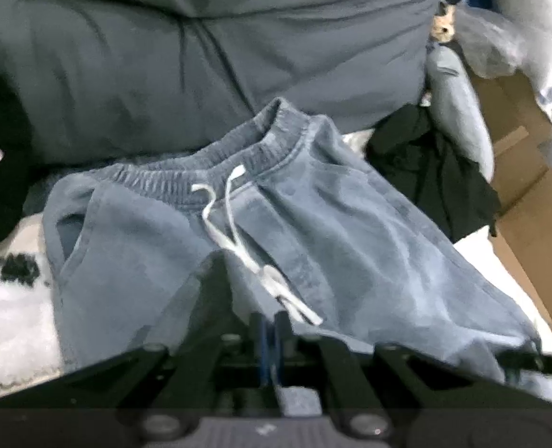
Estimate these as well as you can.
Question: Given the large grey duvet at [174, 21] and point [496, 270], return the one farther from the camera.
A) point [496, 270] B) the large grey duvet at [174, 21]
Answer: A

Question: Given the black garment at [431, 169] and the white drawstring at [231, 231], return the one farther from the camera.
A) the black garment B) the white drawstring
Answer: A

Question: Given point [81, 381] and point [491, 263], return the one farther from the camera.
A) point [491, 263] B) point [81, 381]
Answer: A

